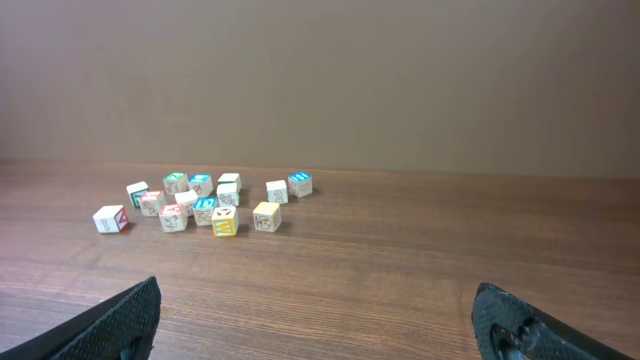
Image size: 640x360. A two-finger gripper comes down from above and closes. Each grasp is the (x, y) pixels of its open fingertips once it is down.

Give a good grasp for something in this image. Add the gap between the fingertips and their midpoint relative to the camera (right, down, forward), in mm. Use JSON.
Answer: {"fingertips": [[211, 242], [252, 217]], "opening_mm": 74, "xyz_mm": [-116, 70, 452]}

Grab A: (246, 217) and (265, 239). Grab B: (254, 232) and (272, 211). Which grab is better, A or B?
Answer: B

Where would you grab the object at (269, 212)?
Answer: [[248, 225], [288, 219]]

